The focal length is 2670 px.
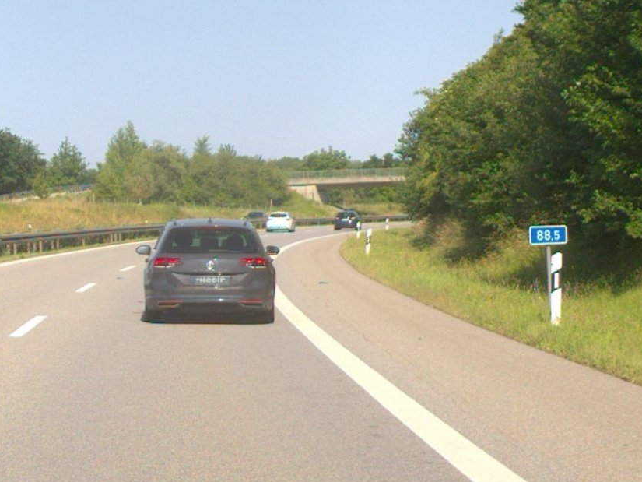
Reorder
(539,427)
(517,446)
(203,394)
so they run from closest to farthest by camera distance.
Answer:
(517,446)
(539,427)
(203,394)

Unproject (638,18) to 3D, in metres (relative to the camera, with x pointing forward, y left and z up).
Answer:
(47.55, -5.60, 3.91)

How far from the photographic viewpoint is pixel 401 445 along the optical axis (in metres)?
17.1

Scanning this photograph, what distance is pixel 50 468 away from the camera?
602 inches

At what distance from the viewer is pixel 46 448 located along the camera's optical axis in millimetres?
16560

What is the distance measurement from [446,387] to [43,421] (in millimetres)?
5026

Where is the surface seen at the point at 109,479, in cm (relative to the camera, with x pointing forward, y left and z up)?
(1480, 118, -132)

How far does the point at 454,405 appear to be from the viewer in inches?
793

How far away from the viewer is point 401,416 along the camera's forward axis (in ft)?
63.4

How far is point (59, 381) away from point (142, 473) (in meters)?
7.83

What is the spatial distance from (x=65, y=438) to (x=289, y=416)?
2385mm

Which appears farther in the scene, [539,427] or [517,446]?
[539,427]

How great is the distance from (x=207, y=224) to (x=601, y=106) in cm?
1599

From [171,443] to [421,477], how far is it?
99.1 inches

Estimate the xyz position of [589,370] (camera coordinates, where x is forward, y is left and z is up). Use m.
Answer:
(24.89, -2.48, -1.19)

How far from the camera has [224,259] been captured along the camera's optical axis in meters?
34.1

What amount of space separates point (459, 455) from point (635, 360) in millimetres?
9649

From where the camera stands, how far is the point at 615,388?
2253cm

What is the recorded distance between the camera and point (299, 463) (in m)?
15.8

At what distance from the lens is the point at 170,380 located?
75.6 ft

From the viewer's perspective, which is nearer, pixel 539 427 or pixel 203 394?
pixel 539 427

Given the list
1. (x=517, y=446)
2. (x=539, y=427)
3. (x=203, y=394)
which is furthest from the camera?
(x=203, y=394)
